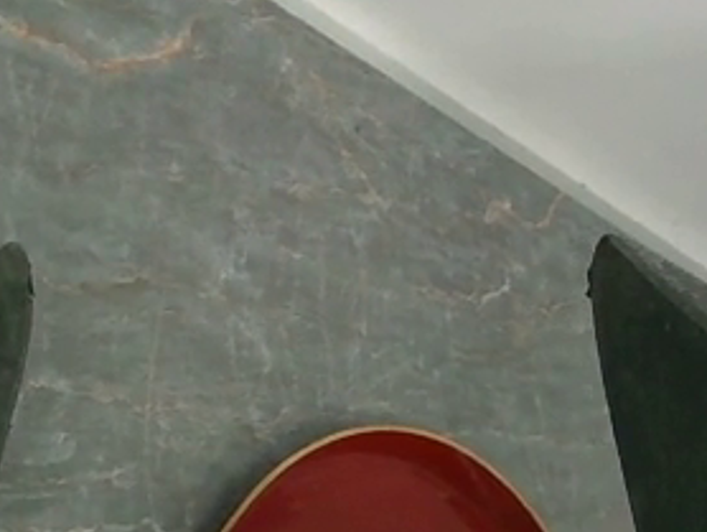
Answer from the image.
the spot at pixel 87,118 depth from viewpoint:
19.5 inches.
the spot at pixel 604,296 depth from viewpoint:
5.8 inches.
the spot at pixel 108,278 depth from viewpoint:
18.8 inches.
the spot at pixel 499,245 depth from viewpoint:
27.6 inches.
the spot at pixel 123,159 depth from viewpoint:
19.8 inches.
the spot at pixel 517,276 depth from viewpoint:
27.8 inches.
